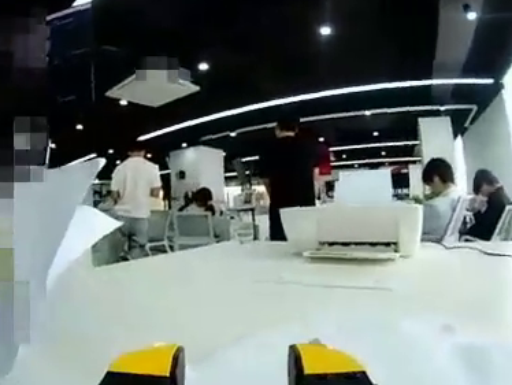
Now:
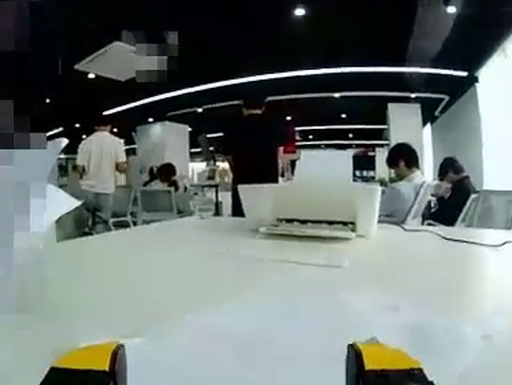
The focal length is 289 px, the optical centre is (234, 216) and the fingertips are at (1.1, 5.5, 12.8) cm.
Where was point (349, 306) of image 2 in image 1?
[398, 328]
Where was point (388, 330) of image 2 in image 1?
[438, 352]
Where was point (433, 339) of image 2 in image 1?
[484, 358]
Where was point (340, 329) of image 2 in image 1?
[388, 351]
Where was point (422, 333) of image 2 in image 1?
[473, 353]
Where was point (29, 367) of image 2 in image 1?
out of view
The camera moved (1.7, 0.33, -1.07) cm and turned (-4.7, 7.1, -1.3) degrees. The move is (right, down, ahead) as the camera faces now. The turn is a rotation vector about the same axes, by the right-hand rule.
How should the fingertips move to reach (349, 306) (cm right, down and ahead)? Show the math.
Match in image 1: (398, 328)
Lens distortion: too large to triangulate
Estimated depth ≈ 32.9 cm
Right of the camera ≈ 14.4 cm
Down from the camera ≈ 11.2 cm
Offset = (right, down, depth) − fingertips = (14.4, 11.2, 32.9) − (1.1, 5.5, 12.8) = (13.3, 5.7, 20.1) cm
Between the fingers? no
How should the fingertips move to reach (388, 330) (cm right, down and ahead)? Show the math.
Match in image 1: (438, 352)
Lens distortion: too large to triangulate
Estimated depth ≈ 25.4 cm
Right of the camera ≈ 16.0 cm
Down from the camera ≈ 11.9 cm
Offset = (right, down, depth) − fingertips = (16.0, 11.9, 25.4) − (1.1, 5.5, 12.8) = (14.9, 6.4, 12.6) cm
Between the fingers? no
